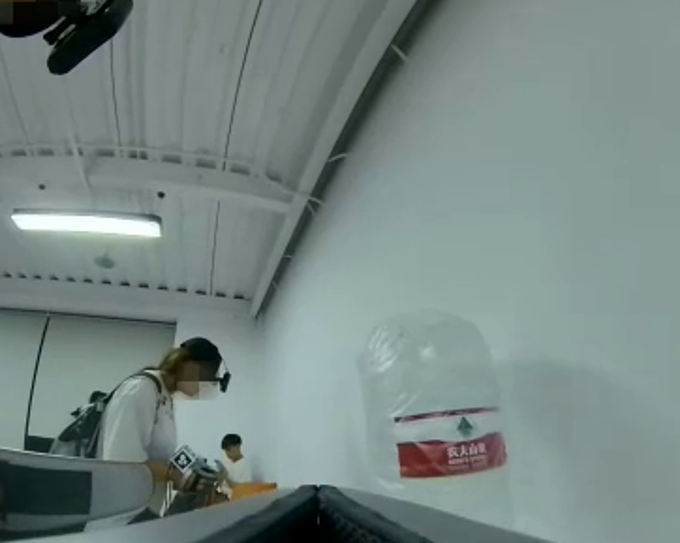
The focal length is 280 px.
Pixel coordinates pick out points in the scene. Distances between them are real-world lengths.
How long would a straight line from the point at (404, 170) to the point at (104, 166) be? 1.91 m.
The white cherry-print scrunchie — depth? Not in this picture.
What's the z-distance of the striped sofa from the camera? Not found.
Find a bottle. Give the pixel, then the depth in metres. (442, 410), 0.39 m
